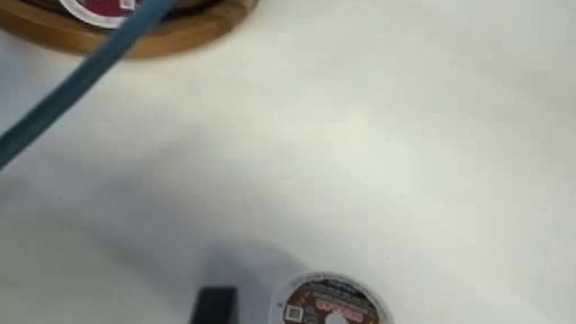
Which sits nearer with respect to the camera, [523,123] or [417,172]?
[417,172]

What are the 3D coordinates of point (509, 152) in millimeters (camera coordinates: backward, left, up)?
(-448, -121, 5)

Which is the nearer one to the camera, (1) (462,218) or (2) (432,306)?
(2) (432,306)

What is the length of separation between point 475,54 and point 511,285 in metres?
0.165

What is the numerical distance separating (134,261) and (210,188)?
5.4cm

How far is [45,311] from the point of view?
31.2 centimetres

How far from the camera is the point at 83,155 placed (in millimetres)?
363

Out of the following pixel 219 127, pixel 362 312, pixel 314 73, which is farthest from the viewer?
pixel 314 73

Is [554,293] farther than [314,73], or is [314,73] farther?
[314,73]

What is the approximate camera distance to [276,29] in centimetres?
45.5

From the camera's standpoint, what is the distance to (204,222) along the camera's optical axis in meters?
0.360

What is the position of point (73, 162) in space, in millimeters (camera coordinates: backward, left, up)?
(-359, 93, -1)

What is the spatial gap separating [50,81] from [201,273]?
119mm

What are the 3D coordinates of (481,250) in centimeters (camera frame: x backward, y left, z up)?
(-39.7, -9.5, -4.4)

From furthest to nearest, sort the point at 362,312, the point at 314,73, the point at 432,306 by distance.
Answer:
1. the point at 314,73
2. the point at 432,306
3. the point at 362,312

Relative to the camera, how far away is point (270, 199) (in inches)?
14.90

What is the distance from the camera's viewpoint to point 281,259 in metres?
0.359

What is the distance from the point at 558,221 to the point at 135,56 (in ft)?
0.760

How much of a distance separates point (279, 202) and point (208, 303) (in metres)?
0.236

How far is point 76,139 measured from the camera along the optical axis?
36.8cm

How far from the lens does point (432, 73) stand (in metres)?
0.472

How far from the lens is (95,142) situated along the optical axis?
1.211 ft
